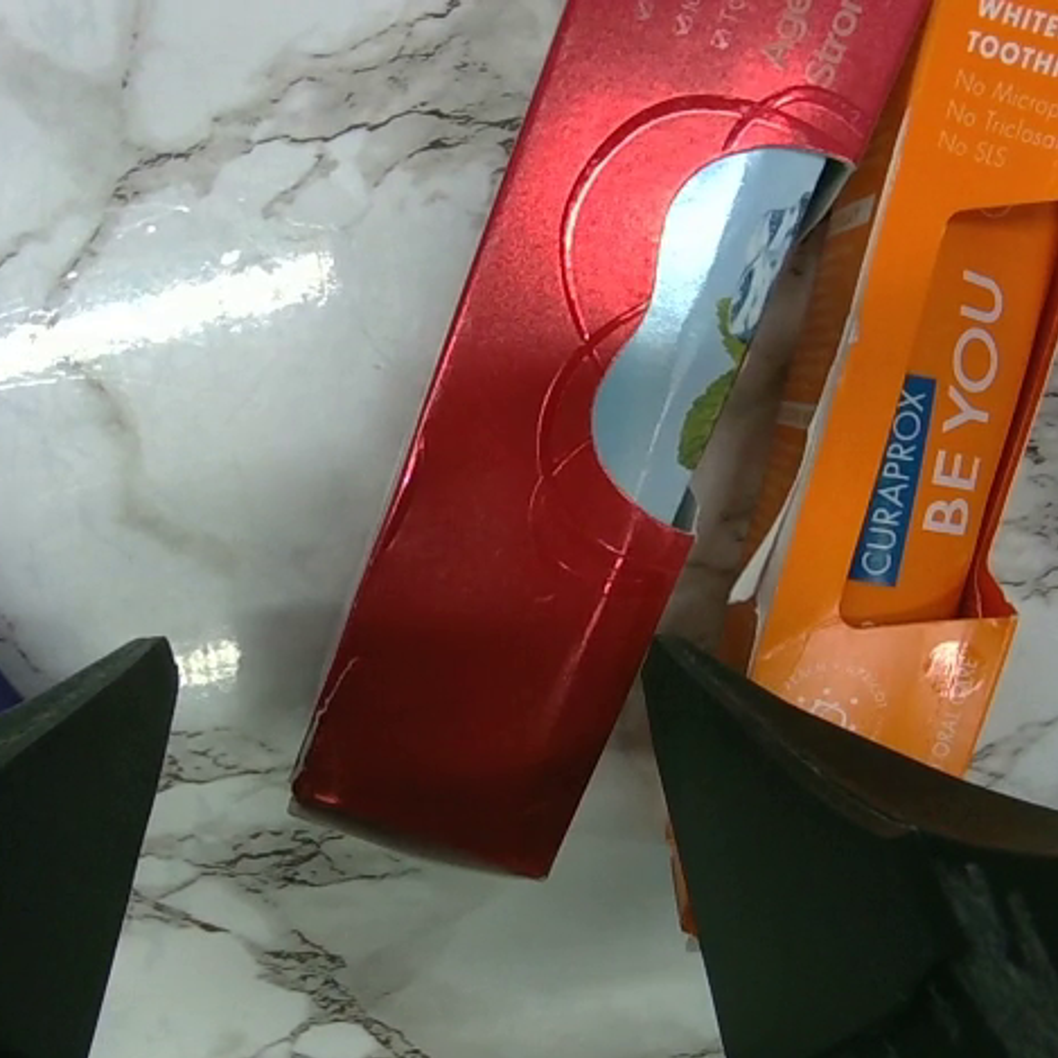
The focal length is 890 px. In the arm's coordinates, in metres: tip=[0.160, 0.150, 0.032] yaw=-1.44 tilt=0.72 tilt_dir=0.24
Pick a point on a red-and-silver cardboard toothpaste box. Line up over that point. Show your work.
Red-and-silver cardboard toothpaste box: at (522, 574)
Spot straight below the gripper: (405, 663)
Error right in the picture ≈ 0.020 m
Error up in the picture ≈ 0.021 m
Picture right, in the arm's axes = (cos(yaw), sin(yaw)) = (cos(-1.44), sin(-1.44)) = (0.130, -0.991)
Picture up, in the arm's axes = (-sin(yaw), cos(yaw)) = (0.991, 0.130)
Move = error right × picture right + error up × picture up = 0.020 × (0.130, -0.991) + 0.021 × (0.991, 0.130) = (0.023, -0.017) m
Goal = tip + move = (0.160, 0.150) + (0.023, -0.017) = (0.183, 0.133) m
Length of the move = √(0.023² + (-0.017)²) = 0.029 m
Lined up before the move (within 0.02 m)? 0.029 ≥ 0.02, so no
